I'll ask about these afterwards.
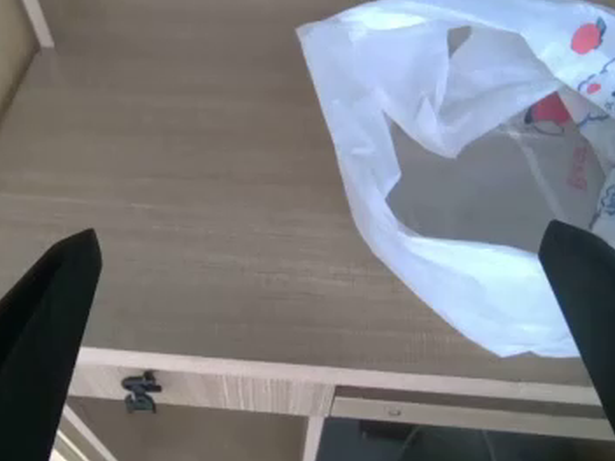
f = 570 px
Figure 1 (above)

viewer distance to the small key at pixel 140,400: 17.7 inches
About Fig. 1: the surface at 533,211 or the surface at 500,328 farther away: The surface at 533,211
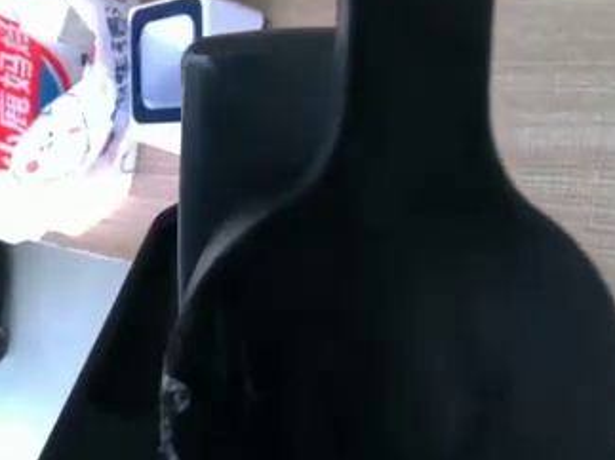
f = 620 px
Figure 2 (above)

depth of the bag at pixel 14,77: 20.9 inches
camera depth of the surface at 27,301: 78.2 inches
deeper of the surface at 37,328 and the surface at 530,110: The surface at 37,328
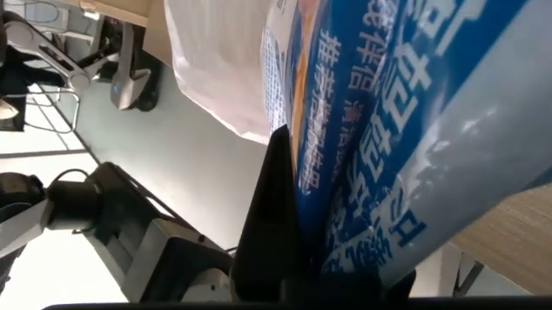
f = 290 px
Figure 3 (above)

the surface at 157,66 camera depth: 65.7 inches
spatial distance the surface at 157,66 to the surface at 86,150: 54.9 inches
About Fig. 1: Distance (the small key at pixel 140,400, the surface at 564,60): 16.9 inches
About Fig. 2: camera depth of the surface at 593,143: 13.8 inches
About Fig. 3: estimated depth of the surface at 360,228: 2.6 inches
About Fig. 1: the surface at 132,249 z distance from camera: 17.3 inches
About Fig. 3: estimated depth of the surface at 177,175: 68.6 inches
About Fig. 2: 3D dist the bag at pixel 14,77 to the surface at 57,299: 58.9 inches
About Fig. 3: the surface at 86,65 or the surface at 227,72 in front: The surface at 227,72
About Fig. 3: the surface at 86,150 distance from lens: 99.6 inches
